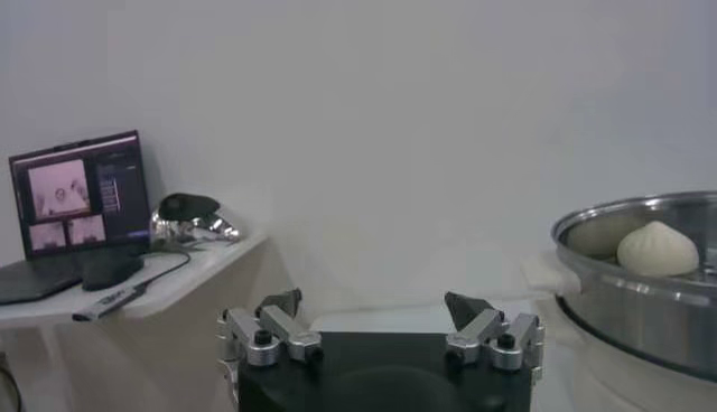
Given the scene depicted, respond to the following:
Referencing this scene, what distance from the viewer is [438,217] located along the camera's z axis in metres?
0.727

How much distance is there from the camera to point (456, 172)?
27.83 inches

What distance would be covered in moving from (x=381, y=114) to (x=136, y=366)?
0.882 meters

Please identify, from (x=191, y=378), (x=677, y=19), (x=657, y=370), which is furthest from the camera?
(x=191, y=378)

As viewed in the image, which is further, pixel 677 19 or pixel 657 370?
pixel 677 19

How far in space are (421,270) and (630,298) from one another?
1.541 ft

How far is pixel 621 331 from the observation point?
1.018 ft

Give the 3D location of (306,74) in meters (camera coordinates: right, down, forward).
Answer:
(-0.106, -0.263, 0.727)

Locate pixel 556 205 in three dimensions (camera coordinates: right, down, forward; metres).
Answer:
(0.366, -0.004, 0.685)

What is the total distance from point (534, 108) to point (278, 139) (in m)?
0.496

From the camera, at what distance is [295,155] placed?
0.757 m

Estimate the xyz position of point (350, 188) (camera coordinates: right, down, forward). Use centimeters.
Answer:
(-2.1, -3.8, 74.8)

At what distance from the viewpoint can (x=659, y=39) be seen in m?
0.609

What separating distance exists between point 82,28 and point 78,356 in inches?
32.19

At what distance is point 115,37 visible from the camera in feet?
2.583

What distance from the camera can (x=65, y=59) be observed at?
0.818 meters

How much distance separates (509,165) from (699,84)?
32.2 cm

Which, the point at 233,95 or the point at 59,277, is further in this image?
the point at 233,95

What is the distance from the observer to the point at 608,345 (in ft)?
1.050

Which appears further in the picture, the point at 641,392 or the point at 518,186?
the point at 518,186

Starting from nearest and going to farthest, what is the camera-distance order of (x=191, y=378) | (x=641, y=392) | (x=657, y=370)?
(x=657, y=370)
(x=641, y=392)
(x=191, y=378)

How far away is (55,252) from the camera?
0.846 m

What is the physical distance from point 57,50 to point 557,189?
3.611ft
